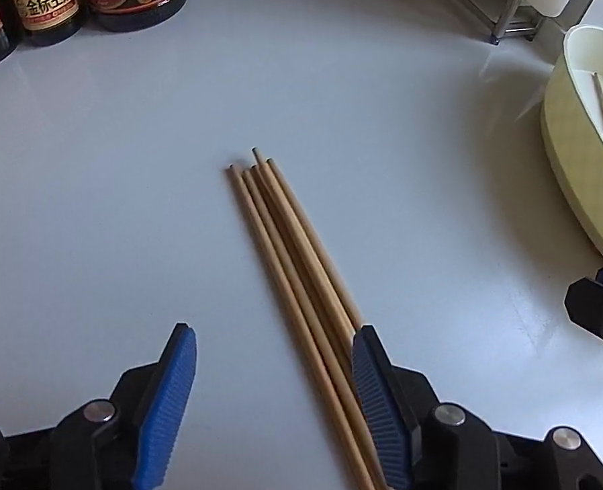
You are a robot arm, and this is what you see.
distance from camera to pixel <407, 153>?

29.4 cm

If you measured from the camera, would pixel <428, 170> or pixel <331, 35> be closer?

Pixel <428, 170>

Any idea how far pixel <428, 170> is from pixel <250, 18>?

21.8 cm

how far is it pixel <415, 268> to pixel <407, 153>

9.1 cm

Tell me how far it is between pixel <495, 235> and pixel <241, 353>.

19.2 cm

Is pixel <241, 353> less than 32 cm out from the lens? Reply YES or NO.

YES

